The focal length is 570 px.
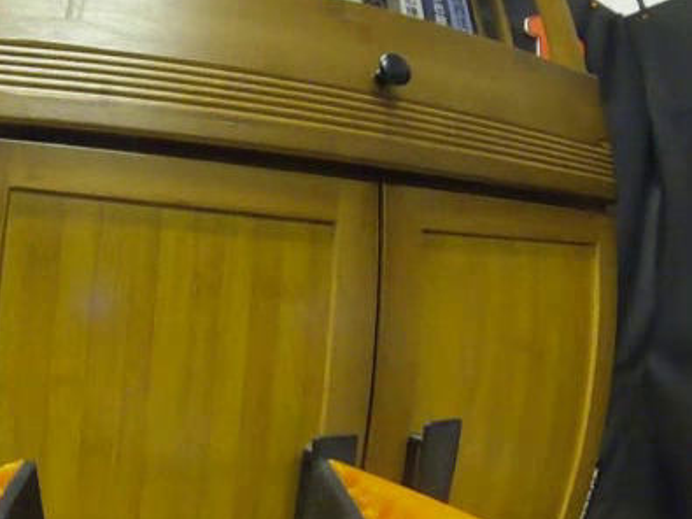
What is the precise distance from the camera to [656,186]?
3.858ft

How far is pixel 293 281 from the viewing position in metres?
0.36

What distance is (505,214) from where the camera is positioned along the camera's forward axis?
45.2cm

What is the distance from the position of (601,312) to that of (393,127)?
28.7 cm

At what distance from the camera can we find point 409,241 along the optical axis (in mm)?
402

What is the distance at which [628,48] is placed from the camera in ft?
4.05

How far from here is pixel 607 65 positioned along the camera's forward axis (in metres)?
1.20

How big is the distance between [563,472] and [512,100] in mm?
381

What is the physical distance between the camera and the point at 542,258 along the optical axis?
470 millimetres

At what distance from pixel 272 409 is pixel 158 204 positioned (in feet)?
0.53

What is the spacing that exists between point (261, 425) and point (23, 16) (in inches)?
13.25

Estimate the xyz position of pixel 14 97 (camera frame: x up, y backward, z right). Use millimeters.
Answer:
(109, -273, -190)

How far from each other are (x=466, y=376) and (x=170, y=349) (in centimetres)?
22.7

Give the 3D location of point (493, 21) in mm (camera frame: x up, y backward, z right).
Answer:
(378, -742, 239)

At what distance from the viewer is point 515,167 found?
17.77 inches

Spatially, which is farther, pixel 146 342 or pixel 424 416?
pixel 424 416

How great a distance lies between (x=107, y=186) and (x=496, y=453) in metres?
0.38

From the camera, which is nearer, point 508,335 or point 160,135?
point 160,135

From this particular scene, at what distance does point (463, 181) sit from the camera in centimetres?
43.9

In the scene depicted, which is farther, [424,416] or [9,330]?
[424,416]

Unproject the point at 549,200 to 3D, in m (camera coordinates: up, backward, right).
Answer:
(0.055, -0.489, 0.189)

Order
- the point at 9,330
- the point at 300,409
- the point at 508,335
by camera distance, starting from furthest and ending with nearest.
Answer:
the point at 508,335, the point at 300,409, the point at 9,330

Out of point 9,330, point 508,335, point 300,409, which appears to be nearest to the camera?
point 9,330
